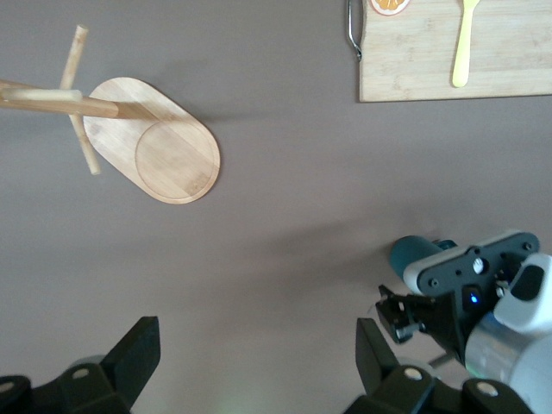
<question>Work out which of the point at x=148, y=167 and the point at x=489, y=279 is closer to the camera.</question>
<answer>point at x=489, y=279</answer>
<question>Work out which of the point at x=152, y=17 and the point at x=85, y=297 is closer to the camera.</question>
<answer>point at x=152, y=17</answer>
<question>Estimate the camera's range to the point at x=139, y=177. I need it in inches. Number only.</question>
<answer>20.2</answer>
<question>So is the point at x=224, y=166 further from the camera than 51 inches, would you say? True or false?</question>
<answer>False.</answer>
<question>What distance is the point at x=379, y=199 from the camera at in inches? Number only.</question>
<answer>21.5</answer>
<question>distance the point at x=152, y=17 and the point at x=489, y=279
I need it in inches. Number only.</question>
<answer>20.6</answer>
